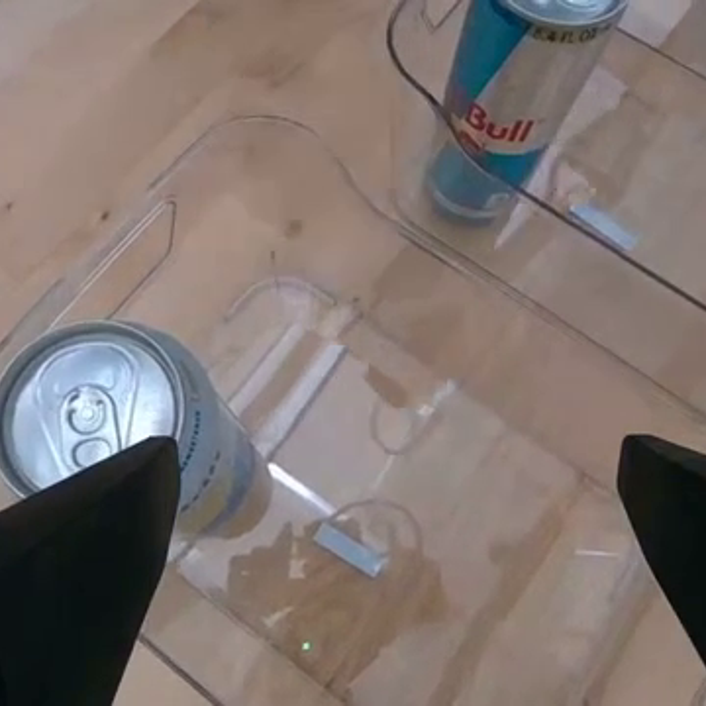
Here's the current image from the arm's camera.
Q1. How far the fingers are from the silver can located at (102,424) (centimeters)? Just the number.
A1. 10.4

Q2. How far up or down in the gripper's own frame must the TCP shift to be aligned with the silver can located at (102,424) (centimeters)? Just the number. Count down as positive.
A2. 2.3

